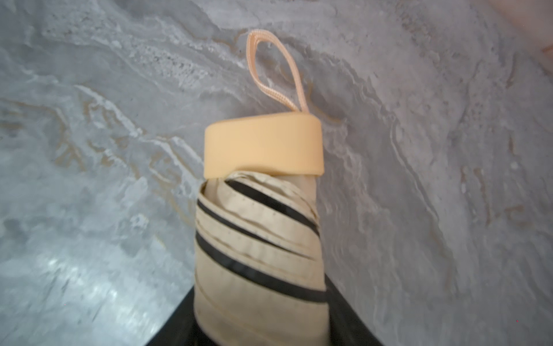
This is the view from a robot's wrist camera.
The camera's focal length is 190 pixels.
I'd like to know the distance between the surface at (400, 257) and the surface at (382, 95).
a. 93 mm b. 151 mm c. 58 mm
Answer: a. 93 mm
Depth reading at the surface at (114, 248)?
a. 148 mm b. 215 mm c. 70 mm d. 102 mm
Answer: d. 102 mm
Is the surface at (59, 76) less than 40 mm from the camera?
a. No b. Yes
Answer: a. No
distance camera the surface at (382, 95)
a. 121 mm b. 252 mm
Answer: a. 121 mm
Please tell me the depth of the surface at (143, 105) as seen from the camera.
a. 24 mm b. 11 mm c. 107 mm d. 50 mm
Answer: c. 107 mm
